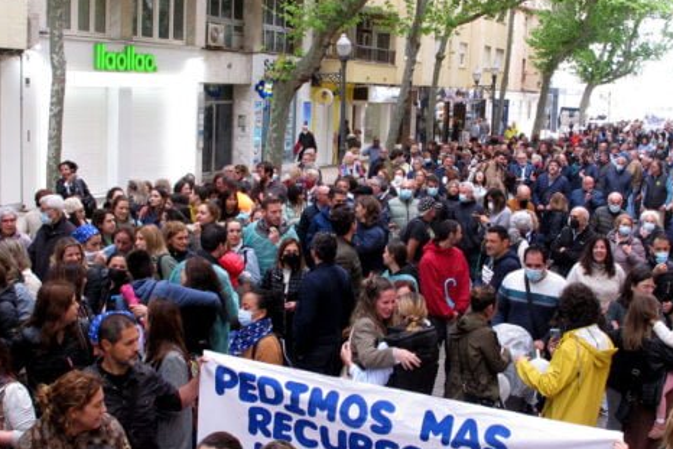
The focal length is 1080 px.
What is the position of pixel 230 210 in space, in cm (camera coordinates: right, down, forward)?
(-116, -16, 1188)

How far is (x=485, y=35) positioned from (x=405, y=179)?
48713 millimetres

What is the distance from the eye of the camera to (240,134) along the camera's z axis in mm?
32991

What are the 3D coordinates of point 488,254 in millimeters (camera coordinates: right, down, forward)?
(1404, 280, 9952)

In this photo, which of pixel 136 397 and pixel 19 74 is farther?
pixel 19 74

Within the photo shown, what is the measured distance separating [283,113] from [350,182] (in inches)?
358

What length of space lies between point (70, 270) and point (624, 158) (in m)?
14.4

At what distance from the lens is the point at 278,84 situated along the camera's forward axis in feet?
85.1

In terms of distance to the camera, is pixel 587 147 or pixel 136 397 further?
pixel 587 147

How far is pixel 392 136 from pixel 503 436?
2554cm

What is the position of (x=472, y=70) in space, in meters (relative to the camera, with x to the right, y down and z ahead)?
(7.41, -8.38, 59.04)

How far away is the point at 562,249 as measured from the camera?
11.7m

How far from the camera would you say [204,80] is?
29.5 metres

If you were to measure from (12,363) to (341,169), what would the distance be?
1320cm

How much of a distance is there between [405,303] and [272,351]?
1020mm

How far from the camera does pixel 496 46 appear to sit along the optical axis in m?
63.8

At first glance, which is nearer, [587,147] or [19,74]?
[19,74]

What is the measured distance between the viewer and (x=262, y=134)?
34181mm

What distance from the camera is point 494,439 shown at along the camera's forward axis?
5543mm

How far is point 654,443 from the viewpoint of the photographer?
6.94 m

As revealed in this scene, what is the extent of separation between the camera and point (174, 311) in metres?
6.15

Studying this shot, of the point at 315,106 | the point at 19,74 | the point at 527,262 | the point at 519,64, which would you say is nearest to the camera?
the point at 527,262

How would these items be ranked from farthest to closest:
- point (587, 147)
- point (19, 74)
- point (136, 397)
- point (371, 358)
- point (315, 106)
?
point (315, 106) → point (587, 147) → point (19, 74) → point (371, 358) → point (136, 397)
